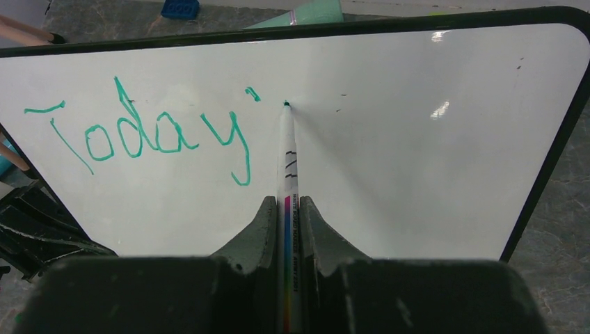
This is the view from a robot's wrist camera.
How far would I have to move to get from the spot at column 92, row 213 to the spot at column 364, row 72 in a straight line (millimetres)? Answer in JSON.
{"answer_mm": 313}

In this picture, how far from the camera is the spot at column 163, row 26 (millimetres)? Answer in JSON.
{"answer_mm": 521}

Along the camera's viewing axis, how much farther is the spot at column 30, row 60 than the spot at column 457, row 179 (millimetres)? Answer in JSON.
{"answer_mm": 30}

